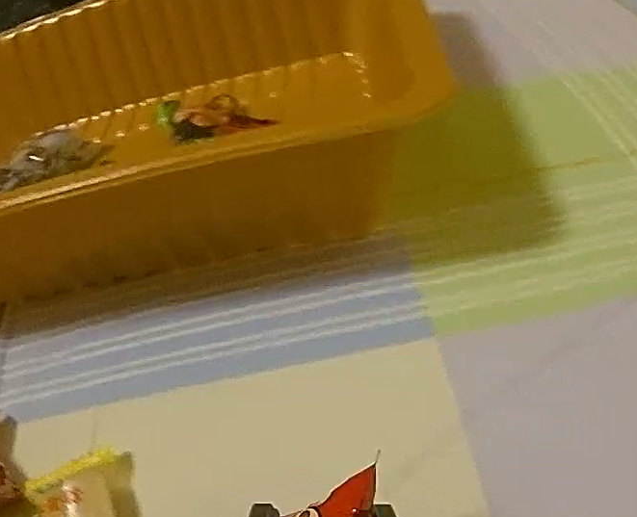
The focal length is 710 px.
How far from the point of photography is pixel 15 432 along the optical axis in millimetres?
233

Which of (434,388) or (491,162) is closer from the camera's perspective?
(434,388)

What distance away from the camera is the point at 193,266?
0.28 meters

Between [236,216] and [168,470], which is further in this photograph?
[236,216]

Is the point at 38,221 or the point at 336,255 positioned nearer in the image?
the point at 38,221

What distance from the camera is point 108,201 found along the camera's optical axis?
23.5 cm

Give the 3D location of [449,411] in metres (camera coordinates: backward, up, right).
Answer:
(-0.202, -0.044, 0.038)

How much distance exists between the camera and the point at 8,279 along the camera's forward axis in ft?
0.89

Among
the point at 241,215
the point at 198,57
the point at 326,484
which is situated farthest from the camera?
the point at 198,57

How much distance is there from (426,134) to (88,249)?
5.94 inches

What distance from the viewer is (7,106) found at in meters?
0.40

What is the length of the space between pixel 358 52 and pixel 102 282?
18.9cm

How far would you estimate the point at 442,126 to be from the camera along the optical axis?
314 mm

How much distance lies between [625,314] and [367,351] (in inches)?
3.29

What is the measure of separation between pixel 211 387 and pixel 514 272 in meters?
0.11

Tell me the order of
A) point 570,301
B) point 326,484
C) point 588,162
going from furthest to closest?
point 588,162 > point 570,301 > point 326,484

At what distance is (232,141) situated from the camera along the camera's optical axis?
21.6cm

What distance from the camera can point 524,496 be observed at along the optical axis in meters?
0.17

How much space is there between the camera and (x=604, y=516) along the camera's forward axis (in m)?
0.17

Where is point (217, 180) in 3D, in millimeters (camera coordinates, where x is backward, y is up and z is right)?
(-230, 25, -32)

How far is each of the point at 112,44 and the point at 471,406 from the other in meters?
0.30

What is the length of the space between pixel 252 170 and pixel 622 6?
276 mm

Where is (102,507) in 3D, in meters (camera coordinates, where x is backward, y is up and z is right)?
(-0.189, -0.069, -0.062)
